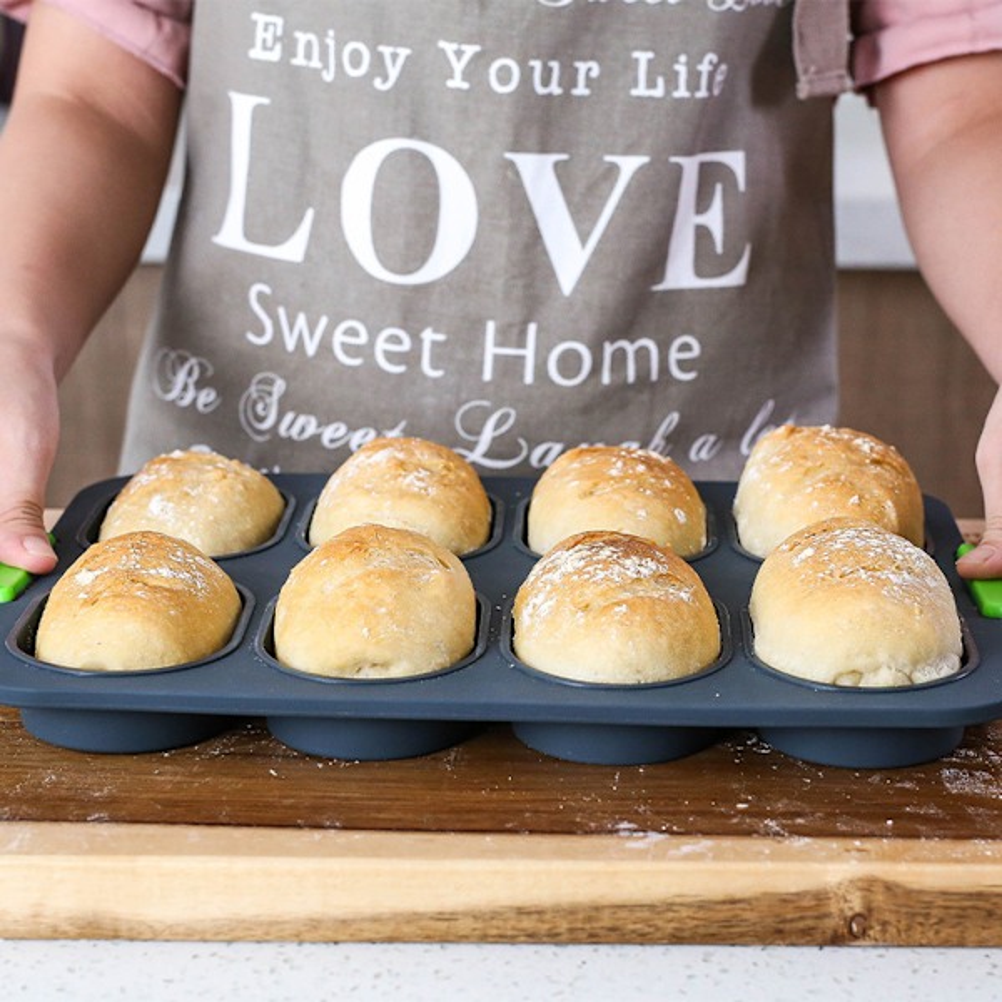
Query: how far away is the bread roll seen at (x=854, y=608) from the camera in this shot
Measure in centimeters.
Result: around 82.7 cm
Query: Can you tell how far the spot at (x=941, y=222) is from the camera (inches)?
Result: around 43.3 in
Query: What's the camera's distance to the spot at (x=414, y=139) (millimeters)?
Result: around 1097 mm
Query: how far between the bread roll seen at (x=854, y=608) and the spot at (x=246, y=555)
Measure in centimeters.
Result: around 27.0 cm
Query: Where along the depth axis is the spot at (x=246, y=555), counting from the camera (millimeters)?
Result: around 950 mm
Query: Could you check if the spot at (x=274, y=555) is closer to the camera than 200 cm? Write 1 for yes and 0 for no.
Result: 1
